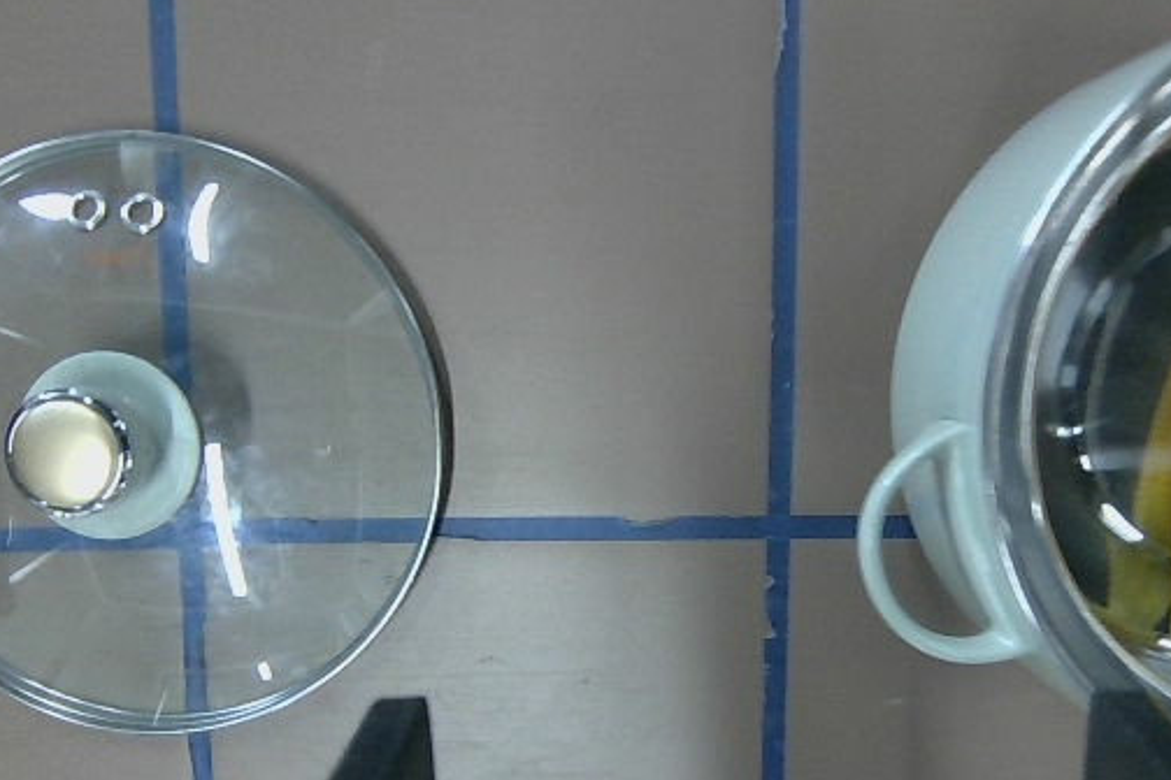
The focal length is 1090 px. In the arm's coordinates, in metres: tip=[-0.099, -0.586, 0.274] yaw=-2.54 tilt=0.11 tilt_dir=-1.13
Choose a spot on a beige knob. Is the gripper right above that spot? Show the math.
Beige knob: pixel (63, 442)
Going straight down, the gripper lands at: (712, 492)
Gap right in the image ≈ -0.223 m
Gap up in the image ≈ 0.028 m
Image right, in the arm's axes = (cos(yaw), sin(yaw)) = (cos(-2.54), sin(-2.54)) = (-0.824, -0.566)
Image up, in the arm's axes = (-sin(yaw), cos(yaw)) = (0.566, -0.824)
Move = gap right × image right + gap up × image up = -0.223 × (-0.824, -0.566) + 0.028 × (0.566, -0.824) = (0.200, 0.103) m
New position = tip + move = (-0.099, -0.586) + (0.200, 0.103) = (0.101, -0.483) m
Length of the move = √(0.200² + 0.103²) = 0.225 m
Lined up (within 0.02 m)? 0.225 ≥ 0.02, so no
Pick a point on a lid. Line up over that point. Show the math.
Lid: pixel (182, 393)
Going straight down, the gripper lands at: (712, 492)
Gap right in the image ≈ -0.209 m
Gap up in the image ≈ 0.042 m
Image right, in the arm's axes = (cos(yaw), sin(yaw)) = (cos(-2.54), sin(-2.54)) = (-0.824, -0.566)
Image up, in the arm's axes = (-sin(yaw), cos(yaw)) = (0.566, -0.824)
Move = gap right × image right + gap up × image up = -0.209 × (-0.824, -0.566) + 0.042 × (0.566, -0.824) = (0.196, 0.084) m
New position = tip + move = (-0.099, -0.586) + (0.196, 0.084) = (0.097, -0.502) m
Length of the move = √(0.196² + 0.084²) = 0.213 m
Lined up already (within 0.02 m)? 0.213 ≥ 0.02, so no
